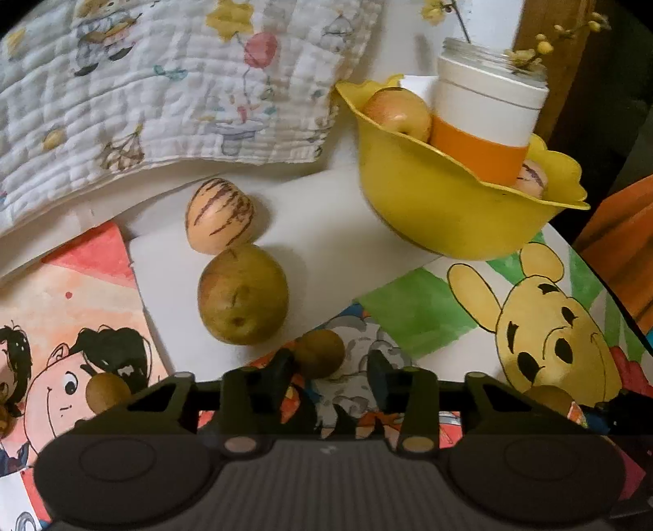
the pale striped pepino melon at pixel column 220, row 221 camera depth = 7.2 in.
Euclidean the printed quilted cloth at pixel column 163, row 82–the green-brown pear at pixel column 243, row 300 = 5.4 in.
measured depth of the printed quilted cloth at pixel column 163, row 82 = 5.0 in.
